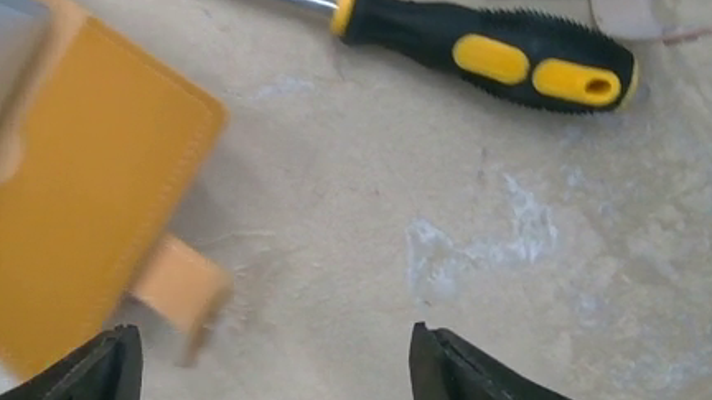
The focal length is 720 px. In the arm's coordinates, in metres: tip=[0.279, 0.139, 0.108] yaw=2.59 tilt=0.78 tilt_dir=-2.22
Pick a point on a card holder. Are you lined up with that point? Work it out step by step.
Card holder: at (48, 241)
Where the gripper would land if lowered vertically: (253, 250)
Error right in the image ~ -0.061 m
Error up in the image ~ 0.008 m
Image right, in the arm's axes = (cos(yaw), sin(yaw)) = (cos(2.59), sin(2.59)) = (-0.852, 0.524)
Image up, in the arm's axes = (-sin(yaw), cos(yaw)) = (-0.524, -0.852)
Move = error right * image right + error up * image up = -0.061 * (-0.852, 0.524) + 0.008 * (-0.524, -0.852) = (0.048, -0.039) m
Target = tip + move = (0.279, 0.139) + (0.048, -0.039) = (0.327, 0.100) m
Length of the move = sqrt(0.048**2 + (-0.039)**2) = 0.062 m
Lined up (within 0.02 m)? 0.062 >= 0.02, so no
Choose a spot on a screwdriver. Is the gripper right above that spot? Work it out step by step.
Screwdriver: at (538, 60)
Where the gripper would land if lowered vertically: (253, 250)
Error right in the image ~ 0.089 m
Error up in the image ~ 0.063 m
Image right, in the arm's axes = (cos(yaw), sin(yaw)) = (cos(2.59), sin(2.59)) = (-0.852, 0.524)
Image up, in the arm's axes = (-sin(yaw), cos(yaw)) = (-0.524, -0.852)
Move = error right * image right + error up * image up = 0.089 * (-0.852, 0.524) + 0.063 * (-0.524, -0.852) = (-0.109, -0.007) m
Target = tip + move = (0.279, 0.139) + (-0.109, -0.007) = (0.170, 0.132) m
Length of the move = sqrt((-0.109)**2 + (-0.007)**2) = 0.109 m
Lined up (within 0.02 m)? 0.109 >= 0.02, so no
